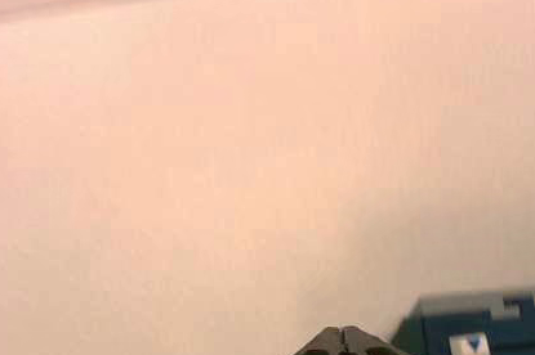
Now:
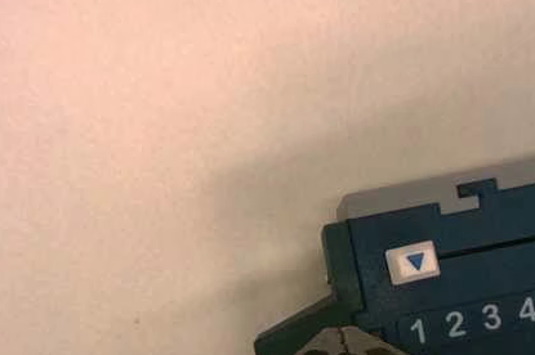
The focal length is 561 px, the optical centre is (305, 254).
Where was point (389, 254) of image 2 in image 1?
[452, 338]
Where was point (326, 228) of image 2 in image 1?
[404, 320]
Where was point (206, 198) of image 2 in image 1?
[296, 307]
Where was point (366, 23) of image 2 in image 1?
[430, 193]
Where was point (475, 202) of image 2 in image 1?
[516, 314]
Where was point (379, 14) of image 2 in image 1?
[440, 188]
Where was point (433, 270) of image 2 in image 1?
out of view
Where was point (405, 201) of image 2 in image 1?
[464, 305]
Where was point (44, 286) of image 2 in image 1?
out of view
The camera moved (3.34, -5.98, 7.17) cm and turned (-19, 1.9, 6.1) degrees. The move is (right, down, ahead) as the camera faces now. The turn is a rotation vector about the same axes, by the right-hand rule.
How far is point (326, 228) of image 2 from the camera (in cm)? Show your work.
In image 1: (404, 320)
Lens distortion: small
Corrected for the turn = (404, 320) rotated by (19, -1.9, -6.1) degrees = (383, 122)
Disparity in y = 122 - 228 = -106 px
Pixels from centre = 122 - 254 = -132 px
Depth = (focal length * move down - pixels from centre * move ahead) / disparity = (561 * (-5.98) - (-132) * 7.17) / (-106) = (-3354.78 - (-946.44)) / (-106) = -2408.34 / (-106) = 22.7 cm
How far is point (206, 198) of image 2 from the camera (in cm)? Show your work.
In image 1: (296, 307)
Lens distortion: small
Corrected for the turn = (296, 307) rotated by (19, -1.9, -6.1) degrees = (272, 120)
Disparity in y = 120 - 198 = -78 px
Pixels from centre = 120 - 254 = -134 px
Depth = (focal length * move down - pixels from centre * move ahead) / disparity = (561 * (-5.98) - (-134) * 7.17) / (-78) = (-3354.78 - (-960.78)) / (-78) = -2394 / (-78) = 30.7 cm
